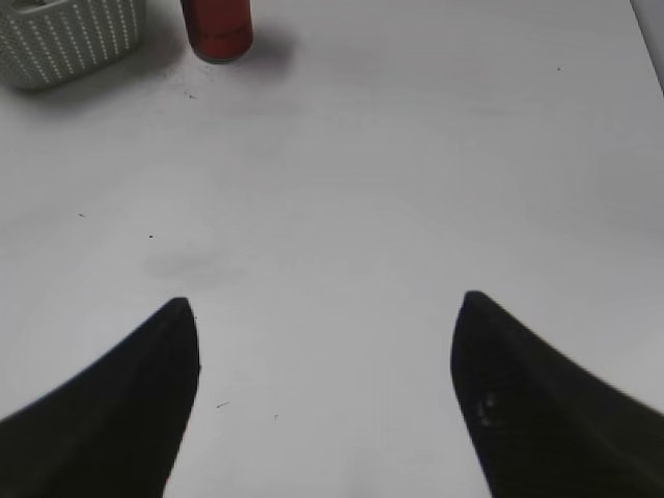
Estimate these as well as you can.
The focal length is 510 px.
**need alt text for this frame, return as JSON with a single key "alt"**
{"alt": "Wrist camera view of a mostly empty pale tabletop, with part of a woven-look basket and a red object at the top left and dark gripper fingers at the bottom."}

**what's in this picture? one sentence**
A gripper's two dark fingers reach over a mostly bare, light-coloured surface with a few dark specks, and a light grey basket and a red object are partly visible at the upper left.

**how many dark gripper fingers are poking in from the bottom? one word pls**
Two

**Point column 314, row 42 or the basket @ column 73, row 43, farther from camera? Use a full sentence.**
Between the basket @ column 73, row 43 and point column 314, row 42, the one that lies farther from the camera is point column 314, row 42.

